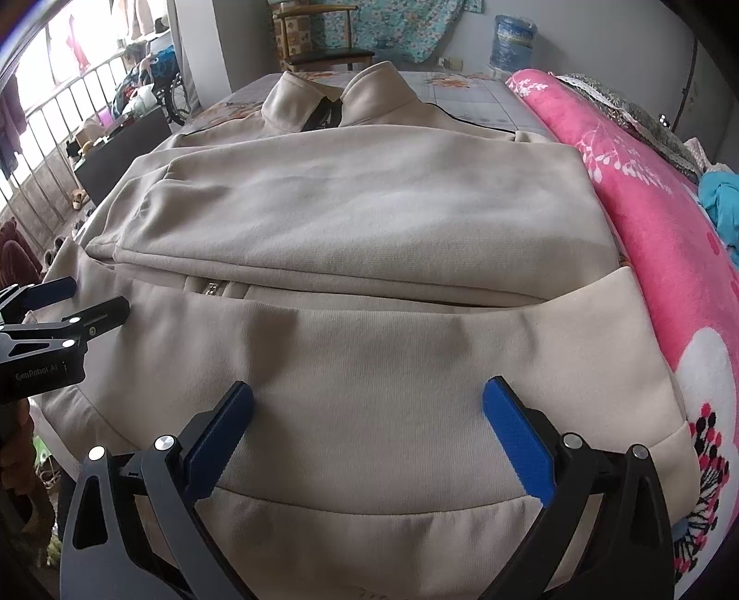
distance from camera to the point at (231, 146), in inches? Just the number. 8.4
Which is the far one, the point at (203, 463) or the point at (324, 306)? point at (324, 306)
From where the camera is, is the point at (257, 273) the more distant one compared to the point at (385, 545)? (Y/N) Y
